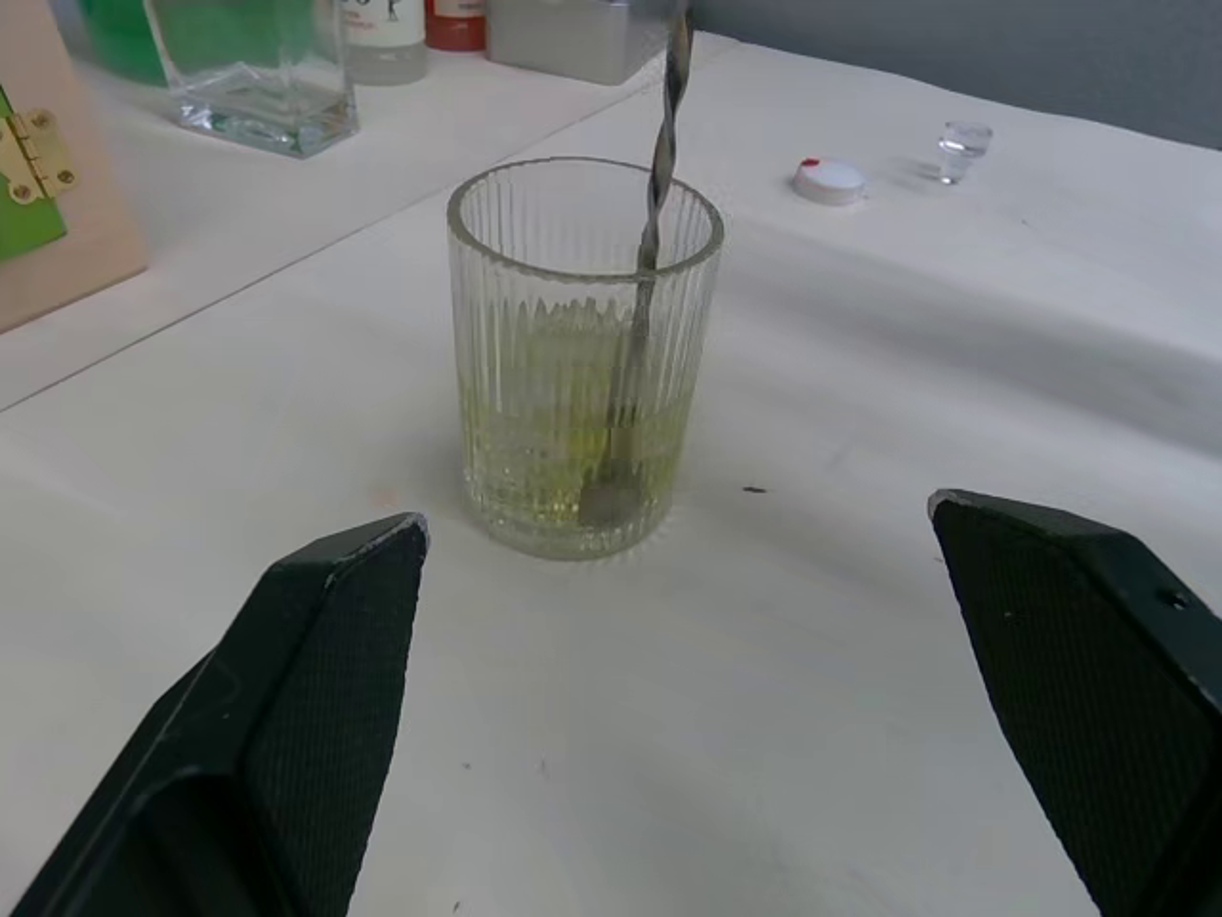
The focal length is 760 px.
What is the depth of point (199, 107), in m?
0.405
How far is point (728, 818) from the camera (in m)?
0.171
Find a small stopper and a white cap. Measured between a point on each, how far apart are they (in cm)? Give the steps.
Small stopper: pixel (959, 146), depth ≈ 44.3 cm
White cap: pixel (827, 180), depth ≈ 41.4 cm
Gap in the image plane ≈ 9.3 cm
Depth gap = 44.3 − 41.4 = 2.9 cm
Distance = √(gap in the image plane² + depth gap²) = √(9.3² + 2.9²) = 9.7 cm
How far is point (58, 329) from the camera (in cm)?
28.5
